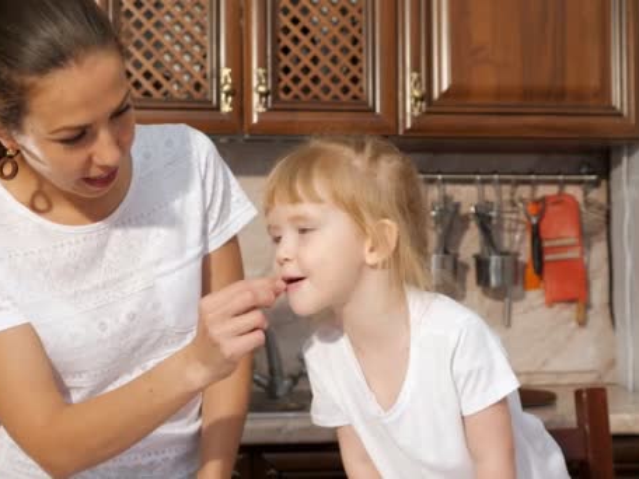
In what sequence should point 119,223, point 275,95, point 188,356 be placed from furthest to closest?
point 275,95 > point 119,223 > point 188,356

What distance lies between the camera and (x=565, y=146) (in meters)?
2.78

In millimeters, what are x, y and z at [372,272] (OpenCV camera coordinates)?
(70, 44, 1414)

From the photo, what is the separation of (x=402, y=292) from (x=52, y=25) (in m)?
0.58

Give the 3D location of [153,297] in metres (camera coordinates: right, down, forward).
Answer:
(-0.21, 0.07, 1.34)

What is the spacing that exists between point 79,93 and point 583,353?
81.3 inches

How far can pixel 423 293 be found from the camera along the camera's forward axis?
1441mm

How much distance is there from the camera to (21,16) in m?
1.18

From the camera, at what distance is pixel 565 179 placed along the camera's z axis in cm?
289

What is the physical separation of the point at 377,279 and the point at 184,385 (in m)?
0.39

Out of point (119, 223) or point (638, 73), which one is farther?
point (638, 73)

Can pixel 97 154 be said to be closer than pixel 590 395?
Yes

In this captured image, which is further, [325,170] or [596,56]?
[596,56]

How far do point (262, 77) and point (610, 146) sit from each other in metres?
1.00

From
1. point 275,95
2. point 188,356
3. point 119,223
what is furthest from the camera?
point 275,95

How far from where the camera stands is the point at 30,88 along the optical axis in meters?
1.19

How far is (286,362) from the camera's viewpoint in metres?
2.80

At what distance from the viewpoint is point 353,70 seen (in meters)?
2.51

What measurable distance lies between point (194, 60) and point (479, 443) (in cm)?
141

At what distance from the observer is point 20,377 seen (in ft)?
4.09

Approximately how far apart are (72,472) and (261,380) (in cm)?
142

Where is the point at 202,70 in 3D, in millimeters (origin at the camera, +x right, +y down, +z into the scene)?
(-274, -396, 2473)

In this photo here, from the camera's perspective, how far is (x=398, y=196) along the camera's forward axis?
144cm
